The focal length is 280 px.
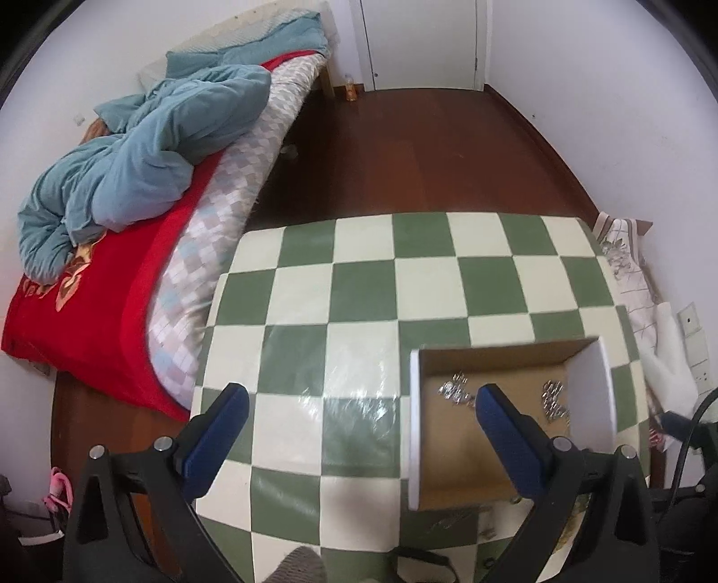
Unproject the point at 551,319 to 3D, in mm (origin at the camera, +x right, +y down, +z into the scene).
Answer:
(219, 17, 262)

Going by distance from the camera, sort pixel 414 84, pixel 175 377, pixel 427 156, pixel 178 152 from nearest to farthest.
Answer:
1. pixel 175 377
2. pixel 178 152
3. pixel 427 156
4. pixel 414 84

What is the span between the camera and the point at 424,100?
147.1 cm

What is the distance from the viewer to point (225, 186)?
45.3cm

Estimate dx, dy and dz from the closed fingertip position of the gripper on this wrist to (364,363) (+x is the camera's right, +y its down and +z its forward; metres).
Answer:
(0.004, 0.024, 0.142)

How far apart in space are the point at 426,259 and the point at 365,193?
81.8cm

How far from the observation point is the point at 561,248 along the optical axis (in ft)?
0.990

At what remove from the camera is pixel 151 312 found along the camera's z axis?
1.000 feet

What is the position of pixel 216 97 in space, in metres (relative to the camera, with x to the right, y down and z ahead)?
(-0.249, -0.355, 0.322)

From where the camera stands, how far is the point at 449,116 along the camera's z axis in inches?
51.96

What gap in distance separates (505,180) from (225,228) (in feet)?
3.663

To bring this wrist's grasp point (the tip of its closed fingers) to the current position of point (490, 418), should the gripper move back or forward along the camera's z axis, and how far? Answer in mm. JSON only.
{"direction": "back", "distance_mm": 39}

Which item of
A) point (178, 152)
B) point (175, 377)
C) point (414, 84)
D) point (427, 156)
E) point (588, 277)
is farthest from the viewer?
point (414, 84)

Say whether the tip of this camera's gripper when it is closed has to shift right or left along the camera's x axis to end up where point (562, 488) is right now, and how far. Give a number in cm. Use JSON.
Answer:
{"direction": "right", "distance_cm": 5.2}

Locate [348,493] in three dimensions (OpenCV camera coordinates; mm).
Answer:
(-12, 176, 214)

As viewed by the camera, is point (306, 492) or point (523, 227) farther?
point (523, 227)

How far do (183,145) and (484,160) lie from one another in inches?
47.98

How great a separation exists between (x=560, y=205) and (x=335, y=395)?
1.221 metres

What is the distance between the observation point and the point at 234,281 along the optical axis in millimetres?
345

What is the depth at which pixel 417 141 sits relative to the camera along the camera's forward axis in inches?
47.02

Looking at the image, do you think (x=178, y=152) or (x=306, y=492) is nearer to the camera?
(x=306, y=492)

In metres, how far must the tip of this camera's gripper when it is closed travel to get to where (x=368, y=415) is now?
0.137

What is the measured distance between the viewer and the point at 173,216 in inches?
14.92

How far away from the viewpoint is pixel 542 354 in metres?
0.209

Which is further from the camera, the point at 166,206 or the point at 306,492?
the point at 166,206

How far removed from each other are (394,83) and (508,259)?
6.749 feet

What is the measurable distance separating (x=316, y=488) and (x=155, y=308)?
314 millimetres
